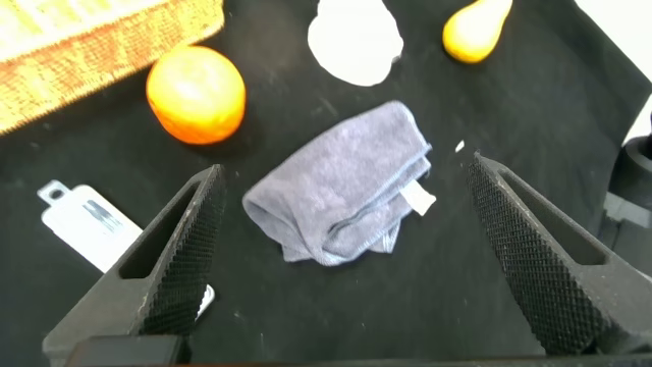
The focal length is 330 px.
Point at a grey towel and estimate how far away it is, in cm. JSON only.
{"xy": [341, 189], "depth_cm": 28.7}
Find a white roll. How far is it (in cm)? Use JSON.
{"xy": [355, 41], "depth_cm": 35.7}
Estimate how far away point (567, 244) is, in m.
0.08
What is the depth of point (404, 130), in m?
0.34
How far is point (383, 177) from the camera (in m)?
0.30
